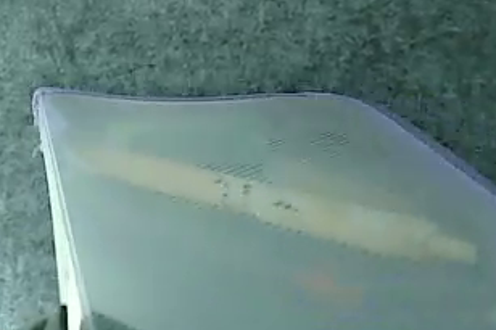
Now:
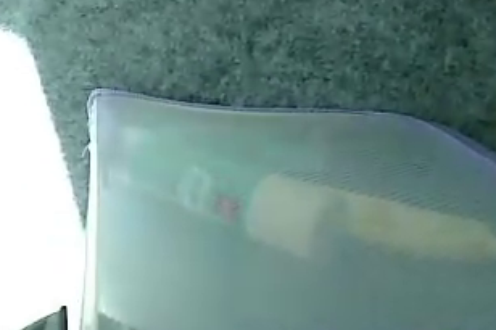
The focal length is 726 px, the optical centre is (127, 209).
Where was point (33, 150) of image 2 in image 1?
out of view
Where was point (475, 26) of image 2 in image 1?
out of view
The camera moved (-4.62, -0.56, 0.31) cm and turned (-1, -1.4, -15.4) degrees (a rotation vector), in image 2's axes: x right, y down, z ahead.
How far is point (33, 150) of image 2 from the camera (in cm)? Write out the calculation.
Match in image 1: out of view, so can't triangulate
Depth ≈ 28.8 cm
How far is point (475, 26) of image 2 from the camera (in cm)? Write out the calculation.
Match in image 1: out of view, so can't triangulate
Depth ≈ 28.9 cm
